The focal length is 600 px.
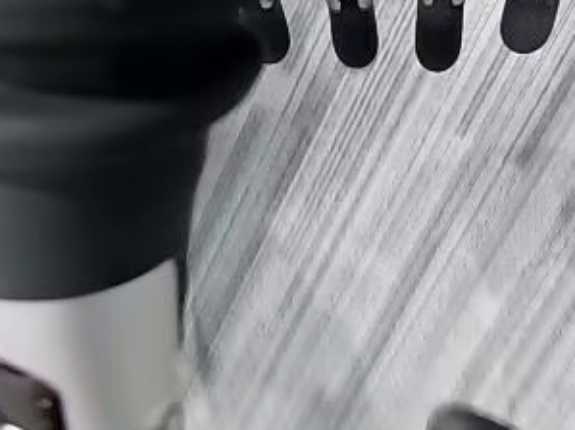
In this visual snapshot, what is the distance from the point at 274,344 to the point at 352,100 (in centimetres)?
28.8

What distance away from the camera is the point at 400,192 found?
0.619 metres

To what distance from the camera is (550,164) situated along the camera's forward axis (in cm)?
55.6

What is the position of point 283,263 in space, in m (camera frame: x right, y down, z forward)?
(-0.003, 0.055, 0.682)

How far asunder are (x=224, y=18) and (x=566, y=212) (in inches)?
22.23

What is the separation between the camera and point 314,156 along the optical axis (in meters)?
0.657

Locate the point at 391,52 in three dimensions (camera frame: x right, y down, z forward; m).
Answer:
(0.107, -0.168, 0.614)

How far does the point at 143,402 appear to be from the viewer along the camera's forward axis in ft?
0.266

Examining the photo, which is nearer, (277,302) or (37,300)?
(37,300)

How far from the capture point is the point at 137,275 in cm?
6.9

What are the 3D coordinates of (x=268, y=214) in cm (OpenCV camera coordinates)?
(-2.0, -0.1, 68.6)

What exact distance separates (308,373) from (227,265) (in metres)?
0.154

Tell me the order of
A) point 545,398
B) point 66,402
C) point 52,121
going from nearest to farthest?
point 52,121
point 66,402
point 545,398

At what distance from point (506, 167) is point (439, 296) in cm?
14.9

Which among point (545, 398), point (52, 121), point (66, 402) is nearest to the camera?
point (52, 121)

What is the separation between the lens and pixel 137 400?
3.16 inches

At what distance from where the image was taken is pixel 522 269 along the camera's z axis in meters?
0.573

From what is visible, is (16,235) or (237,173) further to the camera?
(237,173)

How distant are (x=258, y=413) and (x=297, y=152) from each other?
1.000ft

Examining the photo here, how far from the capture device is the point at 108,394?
0.254 feet

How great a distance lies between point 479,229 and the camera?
588 millimetres

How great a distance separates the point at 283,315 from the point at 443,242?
0.661 ft
